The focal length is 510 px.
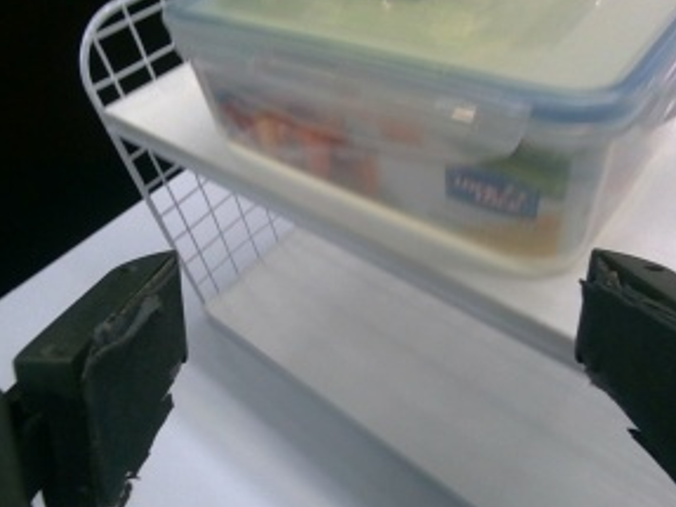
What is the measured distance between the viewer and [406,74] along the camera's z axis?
0.145m

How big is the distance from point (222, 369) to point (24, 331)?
8.31 inches

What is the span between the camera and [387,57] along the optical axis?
0.149 metres

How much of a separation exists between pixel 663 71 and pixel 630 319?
0.267 ft

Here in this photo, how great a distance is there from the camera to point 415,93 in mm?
147

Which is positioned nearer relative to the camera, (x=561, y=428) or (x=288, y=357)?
(x=561, y=428)

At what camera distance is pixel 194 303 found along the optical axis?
464 mm

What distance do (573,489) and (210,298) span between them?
1.038ft

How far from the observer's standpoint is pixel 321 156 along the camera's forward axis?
20.6cm

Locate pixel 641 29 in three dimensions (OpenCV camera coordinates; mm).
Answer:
(83, -61, 138)

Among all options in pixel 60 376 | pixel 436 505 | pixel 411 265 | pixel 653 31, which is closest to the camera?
pixel 60 376

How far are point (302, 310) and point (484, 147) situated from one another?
29.4 cm

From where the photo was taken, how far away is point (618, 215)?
0.184 metres

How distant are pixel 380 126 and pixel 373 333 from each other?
246mm

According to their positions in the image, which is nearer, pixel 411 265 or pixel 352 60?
pixel 352 60

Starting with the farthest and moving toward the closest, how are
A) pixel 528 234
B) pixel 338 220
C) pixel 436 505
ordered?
1. pixel 436 505
2. pixel 338 220
3. pixel 528 234

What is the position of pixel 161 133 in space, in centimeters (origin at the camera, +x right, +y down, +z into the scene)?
(-9.7, -6.6, 28.1)

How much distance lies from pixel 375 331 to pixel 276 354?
3.06 inches

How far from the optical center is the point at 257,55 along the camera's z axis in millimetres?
184

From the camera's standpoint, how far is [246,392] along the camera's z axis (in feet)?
1.284

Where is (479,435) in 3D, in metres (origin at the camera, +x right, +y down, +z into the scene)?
(0.089, 0.115, 0.324)

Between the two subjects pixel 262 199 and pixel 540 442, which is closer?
pixel 262 199

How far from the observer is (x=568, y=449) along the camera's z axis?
0.308 meters
